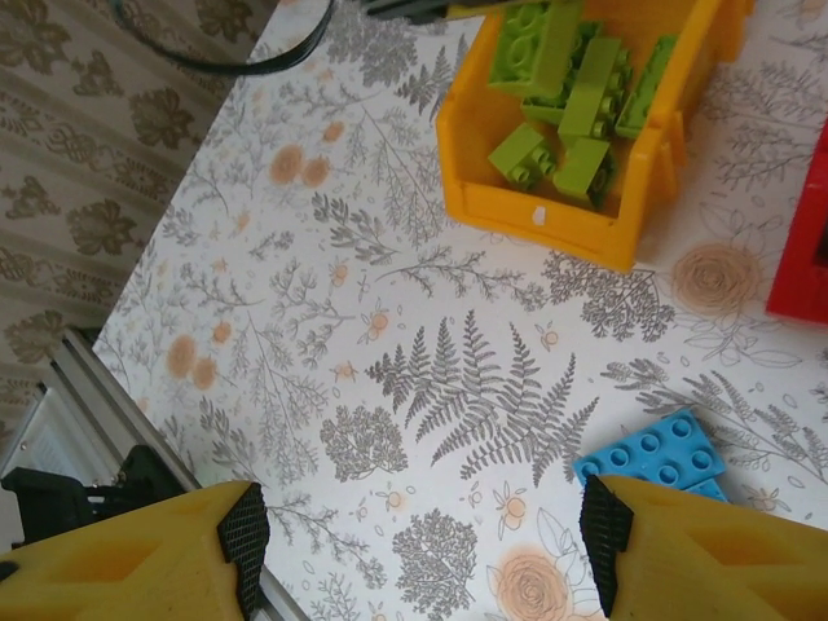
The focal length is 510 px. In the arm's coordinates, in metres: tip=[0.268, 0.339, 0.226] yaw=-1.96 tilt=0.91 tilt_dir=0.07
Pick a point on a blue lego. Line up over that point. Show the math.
Blue lego: at (647, 453)
Going straight down, the gripper lands at: (617, 491)
Error right in the picture ≈ 0.020 m
Error up in the picture ≈ 0.017 m
Picture right, in the arm's axes = (cos(yaw), sin(yaw)) = (cos(-1.96), sin(-1.96)) = (-0.379, -0.925)
Picture up, in the arm's axes = (-sin(yaw), cos(yaw)) = (0.925, -0.379)
Move = error right · picture right + error up · picture up = 0.020 · (-0.379, -0.925) + 0.017 · (0.925, -0.379) = (0.008, -0.025) m
Target = tip + move = (0.268, 0.339) + (0.008, -0.025) = (0.276, 0.314) m
Length of the move = √(0.008² + (-0.025)²) = 0.026 m
Already lined up (within 0.02 m)? 0.026 ≥ 0.02, so no
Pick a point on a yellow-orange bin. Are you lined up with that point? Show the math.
Yellow-orange bin: at (569, 214)
Going straight down, the gripper lands at: (617, 491)
Error right in the picture ≈ 0.003 m
Error up in the picture ≈ 0.140 m
Picture right, in the arm's axes = (cos(yaw), sin(yaw)) = (cos(-1.96), sin(-1.96)) = (-0.379, -0.925)
Picture up, in the arm's axes = (-sin(yaw), cos(yaw)) = (0.925, -0.379)
Move = error right · picture right + error up · picture up = 0.003 · (-0.379, -0.925) + 0.140 · (0.925, -0.379) = (0.128, -0.056) m
Target = tip + move = (0.268, 0.339) + (0.128, -0.056) = (0.396, 0.283) m
Length of the move = √(0.128² + (-0.056)²) = 0.140 m
Lined up (within 0.02 m)? 0.140 ≥ 0.02, so no
